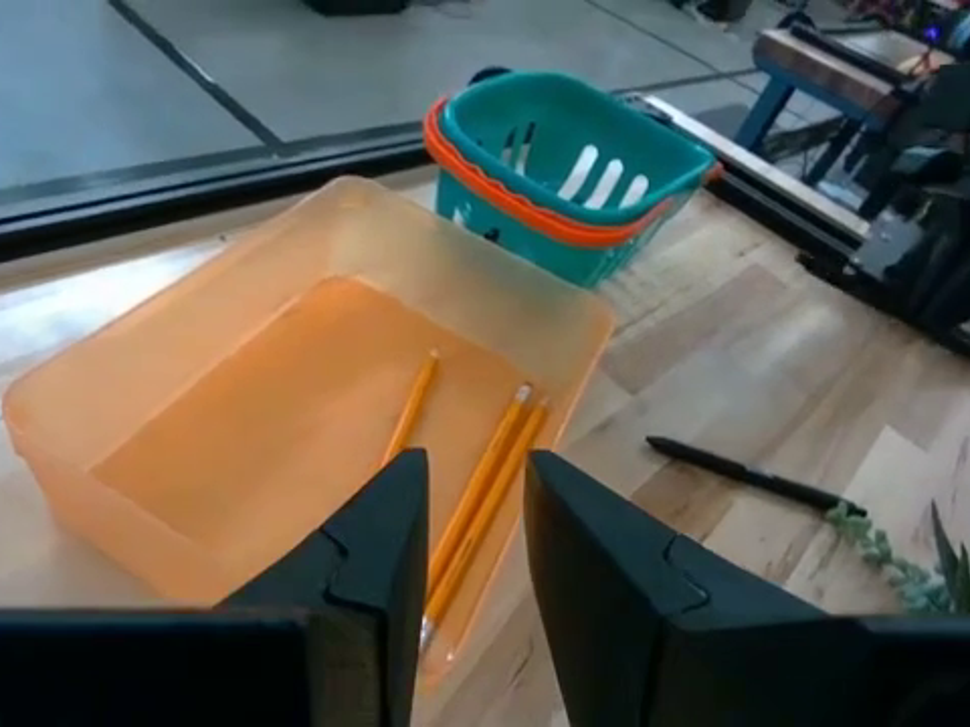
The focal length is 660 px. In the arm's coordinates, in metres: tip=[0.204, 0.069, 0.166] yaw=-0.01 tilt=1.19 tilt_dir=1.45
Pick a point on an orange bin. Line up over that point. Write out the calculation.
Orange bin: pixel (160, 384)
Spot straight below the gripper: below the image
Offset right in the image ≈ -0.099 m
Offset up in the image ≈ 0.161 m
Image right, in the arm's axes = (cos(yaw), sin(yaw)) = (cos(-0.01), sin(-0.01)) = (1.000, -0.010)
Image up, in the arm's axes = (-sin(yaw), cos(yaw)) = (0.010, 1.000)
Move = offset right * image right + offset up * image up = -0.099 * (1.000, -0.010) + 0.161 * (0.010, 1.000) = (-0.097, 0.162) m
Target = tip + move = (0.204, 0.069) + (-0.097, 0.162) = (0.107, 0.231) m
Distance to move = sqrt((-0.097)^2 + 0.162^2) = 0.189 m
Already lined up (within 0.02 m)? 0.189 >= 0.02, so no
